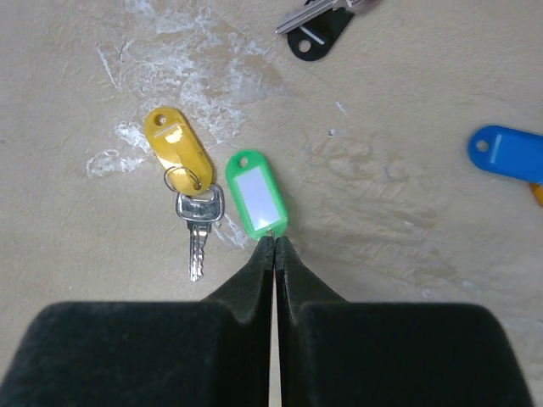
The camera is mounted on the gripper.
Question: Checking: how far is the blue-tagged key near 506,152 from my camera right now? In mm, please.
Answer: 153 mm

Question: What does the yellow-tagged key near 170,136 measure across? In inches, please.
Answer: 0.9 in

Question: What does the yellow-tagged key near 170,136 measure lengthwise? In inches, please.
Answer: 1.9 in

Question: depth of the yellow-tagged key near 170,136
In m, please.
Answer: 0.170 m

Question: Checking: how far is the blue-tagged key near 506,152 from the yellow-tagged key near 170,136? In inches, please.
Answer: 6.4 in

